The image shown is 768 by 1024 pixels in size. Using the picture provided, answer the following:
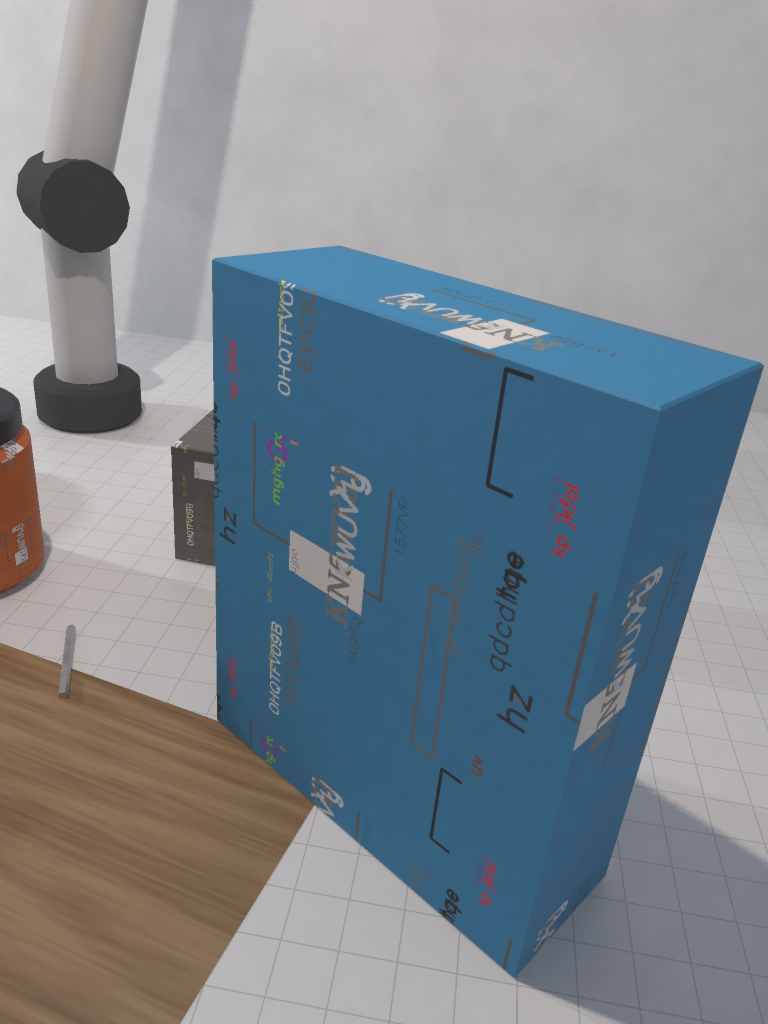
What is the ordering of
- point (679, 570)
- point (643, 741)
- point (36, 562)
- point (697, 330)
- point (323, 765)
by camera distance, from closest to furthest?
point (679, 570) → point (643, 741) → point (323, 765) → point (36, 562) → point (697, 330)

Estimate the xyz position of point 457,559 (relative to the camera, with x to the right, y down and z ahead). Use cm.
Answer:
(2.1, 1.4, 23.8)

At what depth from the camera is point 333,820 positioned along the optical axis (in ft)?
1.073

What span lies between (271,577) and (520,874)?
0.132 metres

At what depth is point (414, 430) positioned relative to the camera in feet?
0.772

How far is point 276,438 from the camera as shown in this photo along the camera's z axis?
0.281 meters

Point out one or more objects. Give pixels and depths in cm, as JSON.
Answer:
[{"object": "box", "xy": [457, 564], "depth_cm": 23.9}]

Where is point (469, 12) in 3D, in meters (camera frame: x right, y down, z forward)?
(0.072, -0.419, 0.695)

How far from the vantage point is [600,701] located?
229 millimetres

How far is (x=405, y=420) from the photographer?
23.7cm

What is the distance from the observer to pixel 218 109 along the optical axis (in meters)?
0.757

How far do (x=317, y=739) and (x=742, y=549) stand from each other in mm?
365

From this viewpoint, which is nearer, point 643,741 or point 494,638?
point 494,638

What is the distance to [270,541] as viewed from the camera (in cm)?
30.1

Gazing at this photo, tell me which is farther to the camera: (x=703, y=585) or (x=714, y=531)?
(x=714, y=531)

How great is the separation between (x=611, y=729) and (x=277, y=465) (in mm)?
137

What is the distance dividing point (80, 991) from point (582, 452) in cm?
22.7

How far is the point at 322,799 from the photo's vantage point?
0.328 metres
